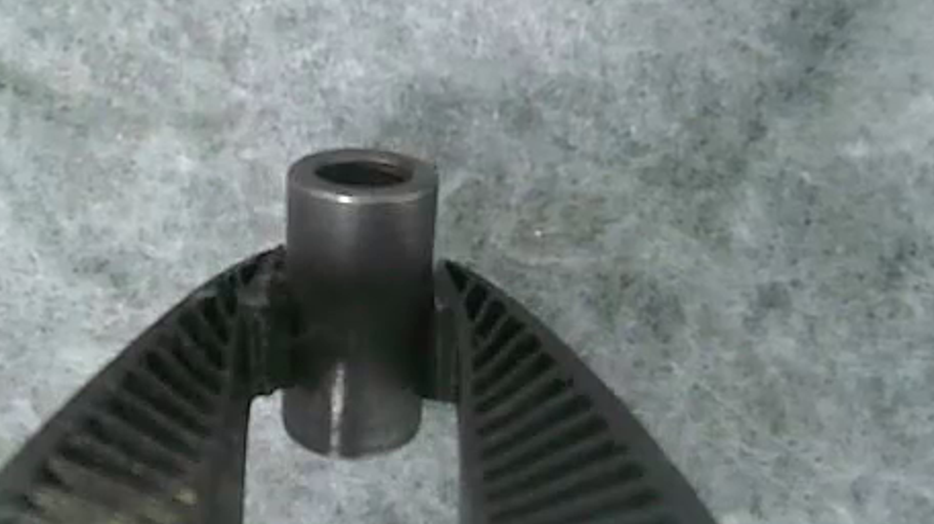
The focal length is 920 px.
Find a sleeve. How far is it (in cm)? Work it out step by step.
Location: (357, 308)
Edges: (358, 457), (362, 148)
Size in pixels = sqrt((362 - 358)**2 + (457 - 148)**2) = 309 px
Physical size ~ 4.0 cm
Distance = focal length * physical size / size in pixels = 920 * 4.0 / 309 = 11.9 cm
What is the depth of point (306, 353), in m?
0.119
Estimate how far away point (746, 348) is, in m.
0.146
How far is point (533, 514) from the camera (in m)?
0.084
